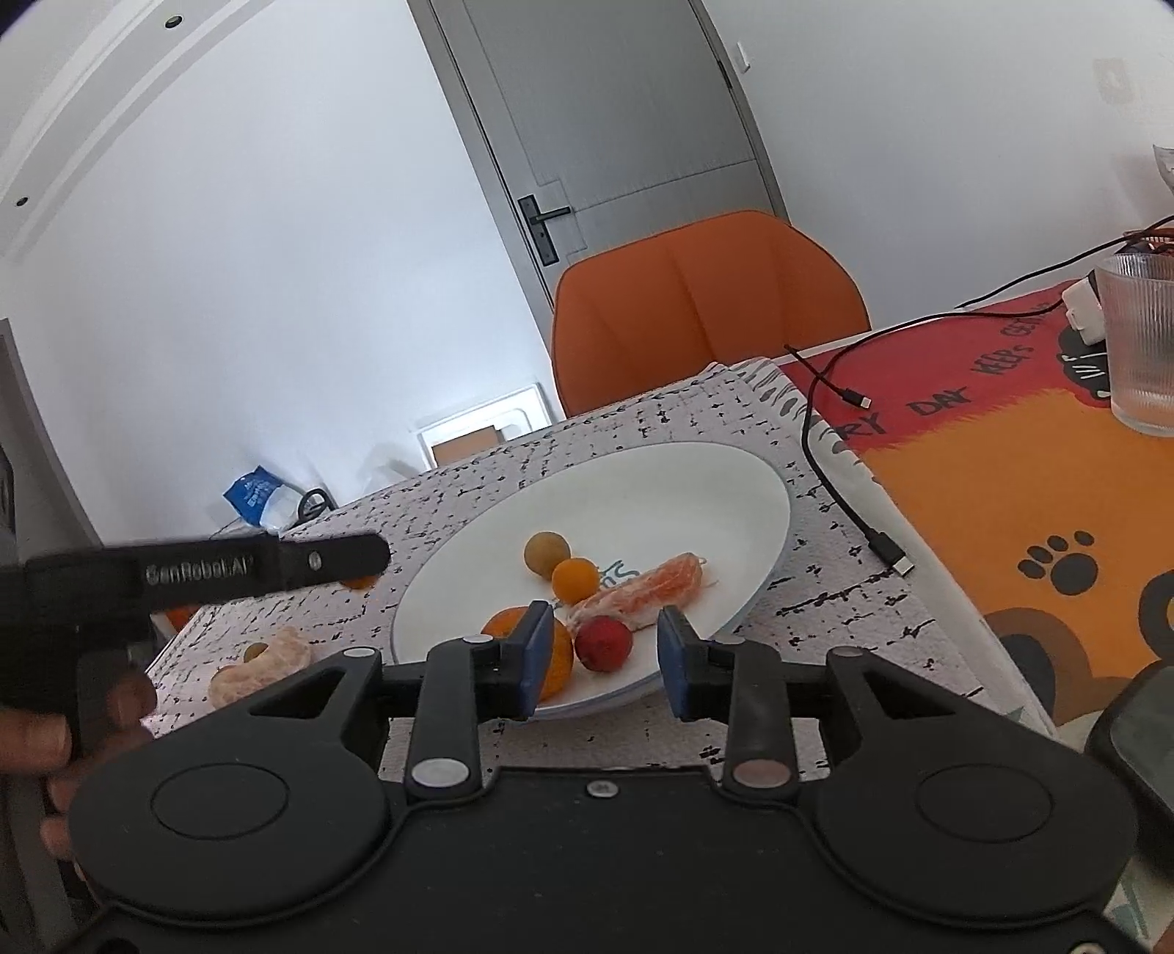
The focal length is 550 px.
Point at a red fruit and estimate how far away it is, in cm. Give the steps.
Position in the image: (605, 641)
Endpoints: (577, 636), (630, 653)
Size in pixels = √((630 - 577)² + (653 - 636)²) = 56 px
Actual size ≈ 2.3 cm
Distance = focal length × actual size / size in pixels = 550 × 2.3 / 56 = 22.6 cm
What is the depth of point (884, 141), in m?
0.834
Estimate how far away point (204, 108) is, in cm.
128.0
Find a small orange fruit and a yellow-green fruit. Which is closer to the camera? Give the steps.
Small orange fruit: at (577, 577), depth ≈ 26.9 cm
Yellow-green fruit: at (548, 551), depth ≈ 30.1 cm
Compare the depths: 26.9 < 30.1
Closer to the camera: small orange fruit
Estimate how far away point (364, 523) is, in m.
0.536
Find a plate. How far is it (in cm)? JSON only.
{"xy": [633, 508], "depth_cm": 32.5}
